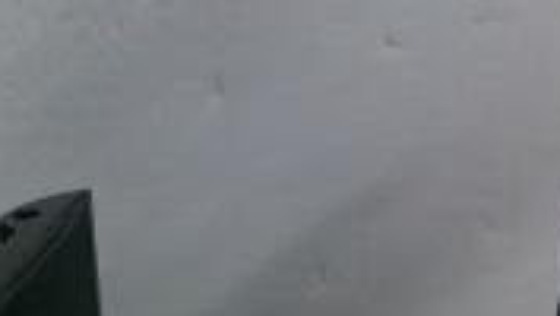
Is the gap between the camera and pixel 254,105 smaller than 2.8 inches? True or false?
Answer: False
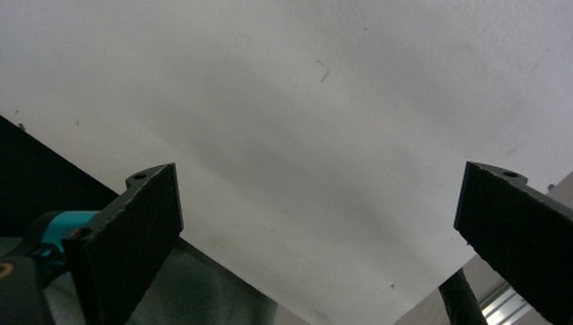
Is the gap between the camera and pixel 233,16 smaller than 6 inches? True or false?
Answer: True
